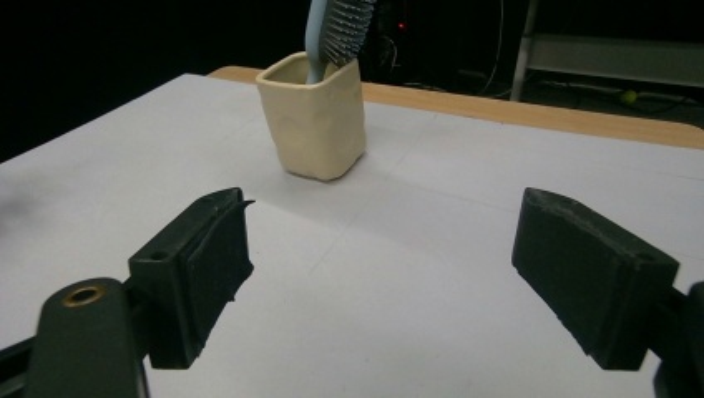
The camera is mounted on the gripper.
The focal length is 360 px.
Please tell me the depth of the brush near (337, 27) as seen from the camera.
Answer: 30cm.
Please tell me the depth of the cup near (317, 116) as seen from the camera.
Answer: 32cm.
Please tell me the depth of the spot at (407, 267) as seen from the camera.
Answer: 28cm.
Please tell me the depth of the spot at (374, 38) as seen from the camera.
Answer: 197cm.
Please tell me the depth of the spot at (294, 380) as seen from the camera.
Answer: 23cm.
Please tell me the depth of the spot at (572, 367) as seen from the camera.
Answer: 21cm.
